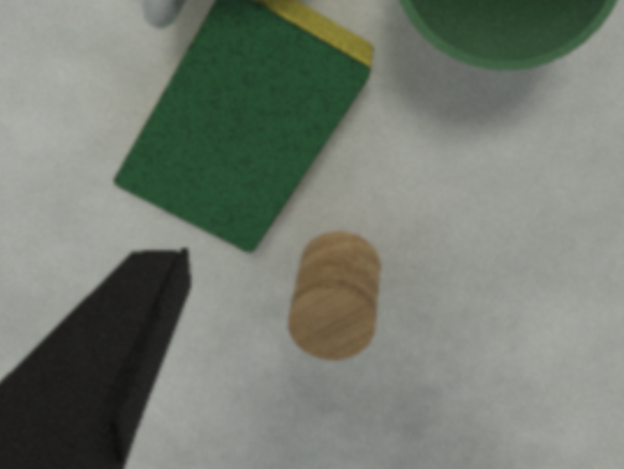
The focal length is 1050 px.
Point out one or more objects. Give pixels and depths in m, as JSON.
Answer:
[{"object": "sponge", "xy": [246, 112], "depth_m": 0.393}, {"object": "cylinder", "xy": [336, 296], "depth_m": 0.418}]

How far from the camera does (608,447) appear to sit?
19.73 inches

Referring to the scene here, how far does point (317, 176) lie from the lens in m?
0.44

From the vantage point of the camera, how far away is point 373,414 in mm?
504

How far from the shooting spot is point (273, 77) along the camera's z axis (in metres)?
0.38

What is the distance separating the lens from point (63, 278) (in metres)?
0.48

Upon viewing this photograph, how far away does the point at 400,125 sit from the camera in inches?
16.56

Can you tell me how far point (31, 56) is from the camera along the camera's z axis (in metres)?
0.42
